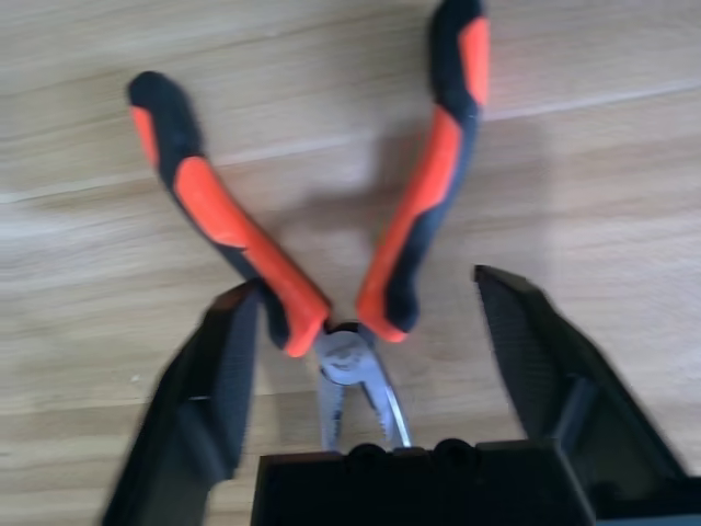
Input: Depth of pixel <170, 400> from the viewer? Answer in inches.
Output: 3.1 in
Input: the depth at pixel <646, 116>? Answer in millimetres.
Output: 126 mm
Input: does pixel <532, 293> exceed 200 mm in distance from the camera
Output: no
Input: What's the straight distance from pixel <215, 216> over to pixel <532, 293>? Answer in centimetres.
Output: 9.1 cm
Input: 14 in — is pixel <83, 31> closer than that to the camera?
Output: yes
